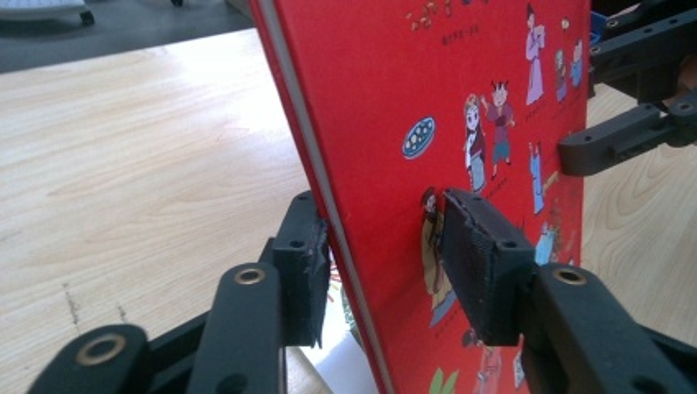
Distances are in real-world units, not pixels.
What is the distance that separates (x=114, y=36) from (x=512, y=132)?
6.190ft

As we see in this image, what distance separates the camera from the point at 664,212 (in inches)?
13.36

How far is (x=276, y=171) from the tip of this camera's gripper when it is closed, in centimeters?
20.2

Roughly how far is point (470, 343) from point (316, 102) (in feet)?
0.34

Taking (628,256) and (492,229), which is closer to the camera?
(492,229)

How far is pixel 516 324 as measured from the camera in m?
0.07

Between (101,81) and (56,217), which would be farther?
(101,81)

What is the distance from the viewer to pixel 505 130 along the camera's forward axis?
0.413 feet

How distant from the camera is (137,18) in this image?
5.474 ft

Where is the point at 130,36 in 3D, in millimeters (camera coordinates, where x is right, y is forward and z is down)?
(-956, 1549, -703)

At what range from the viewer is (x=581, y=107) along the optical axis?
7.48 inches

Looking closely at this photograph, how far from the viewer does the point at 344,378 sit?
198 millimetres

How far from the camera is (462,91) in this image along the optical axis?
0.10 meters

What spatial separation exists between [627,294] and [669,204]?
0.493 feet

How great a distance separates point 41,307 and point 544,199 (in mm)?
278

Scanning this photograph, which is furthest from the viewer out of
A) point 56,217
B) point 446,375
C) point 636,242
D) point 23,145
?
point 636,242

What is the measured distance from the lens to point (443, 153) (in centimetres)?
9.5

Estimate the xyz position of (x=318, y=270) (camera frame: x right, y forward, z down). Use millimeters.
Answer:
(-6, 74, 15)

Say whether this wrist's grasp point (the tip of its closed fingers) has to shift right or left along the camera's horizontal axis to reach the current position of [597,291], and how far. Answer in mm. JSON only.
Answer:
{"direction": "right", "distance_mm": 32}

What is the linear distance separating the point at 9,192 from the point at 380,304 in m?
0.30

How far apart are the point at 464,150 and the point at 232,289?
0.07m

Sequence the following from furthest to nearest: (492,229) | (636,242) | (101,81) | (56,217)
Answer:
(101,81) → (636,242) → (56,217) → (492,229)

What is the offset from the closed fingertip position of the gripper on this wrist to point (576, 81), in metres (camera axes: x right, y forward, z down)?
(0.107, 0.069, -0.067)

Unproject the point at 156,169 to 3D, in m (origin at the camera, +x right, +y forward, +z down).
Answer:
(-0.153, 0.282, -0.022)

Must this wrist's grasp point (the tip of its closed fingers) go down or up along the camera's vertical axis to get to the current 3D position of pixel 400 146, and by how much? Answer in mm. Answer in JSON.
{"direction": "up", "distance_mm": 19}

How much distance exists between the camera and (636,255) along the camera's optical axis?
0.974 ft
